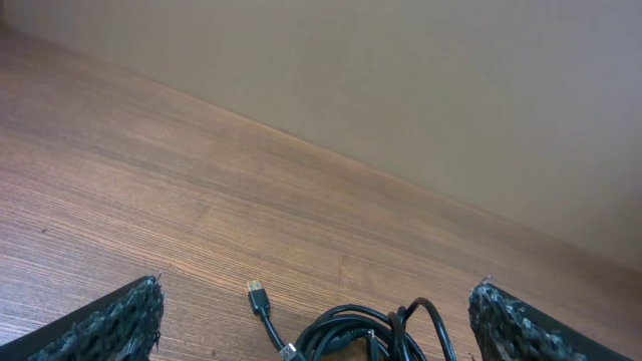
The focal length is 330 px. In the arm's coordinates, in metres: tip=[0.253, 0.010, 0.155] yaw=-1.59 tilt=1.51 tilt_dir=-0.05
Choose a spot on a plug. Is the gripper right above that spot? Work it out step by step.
Plug: at (257, 296)
Going straight down, the gripper lands: below the picture
Offset right in the picture: about 0.004 m
Offset up in the picture: about 0.129 m
Picture right, in the arm's axes = (cos(yaw), sin(yaw)) = (cos(-1.59), sin(-1.59)) = (-0.019, -1.000)
Picture up, in the arm's axes = (-sin(yaw), cos(yaw)) = (1.000, -0.019)
Move = offset right * picture right + offset up * picture up = 0.004 * (-0.019, -1.000) + 0.129 * (1.000, -0.019) = (0.129, -0.006) m
Goal = tip + move = (0.253, 0.010) + (0.129, -0.006) = (0.382, 0.004) m
Distance to move = sqrt(0.129^2 + (-0.006)^2) = 0.129 m
Lined up (within 0.02 m)? 0.129 >= 0.02, so no
